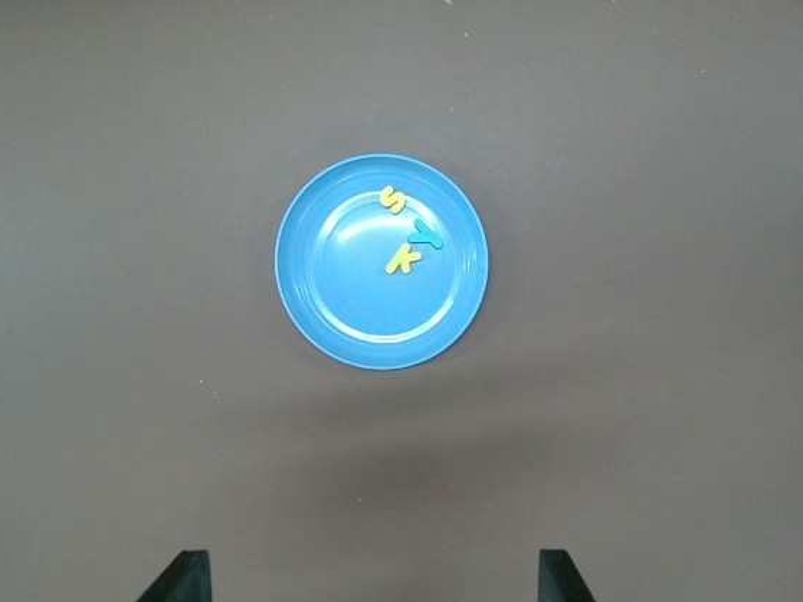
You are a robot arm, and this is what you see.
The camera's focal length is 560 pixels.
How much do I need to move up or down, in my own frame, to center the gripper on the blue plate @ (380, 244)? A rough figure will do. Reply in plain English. 13 centimetres up.
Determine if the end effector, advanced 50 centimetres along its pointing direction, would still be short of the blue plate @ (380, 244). no
